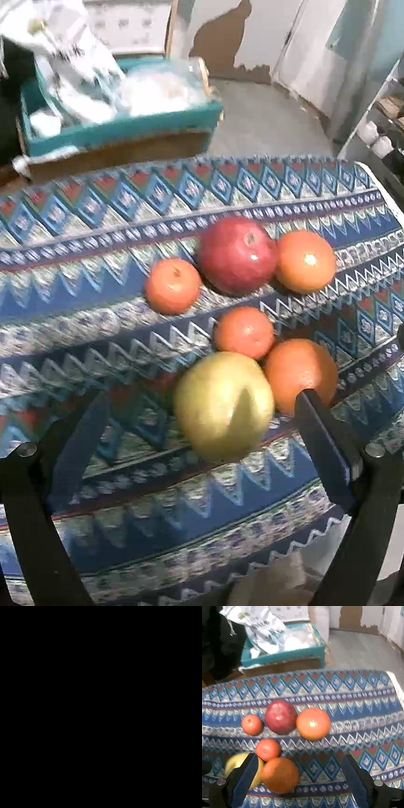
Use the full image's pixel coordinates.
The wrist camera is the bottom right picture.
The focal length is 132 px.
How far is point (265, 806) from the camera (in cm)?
20.2
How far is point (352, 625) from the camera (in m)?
1.208
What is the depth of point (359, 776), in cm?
7.8
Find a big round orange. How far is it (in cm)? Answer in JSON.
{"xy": [280, 775], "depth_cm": 19.4}
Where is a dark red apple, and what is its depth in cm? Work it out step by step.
Location: (280, 716)
Opposite edges: (278, 734), (283, 699)
Size in the image = sqrt((283 - 278)^2 + (734 - 699)^2) = 35 px
Actual size ≈ 6.9 cm
Distance = focal length * actual size / size in the image = 132 * 6.9 / 35 = 26.0 cm
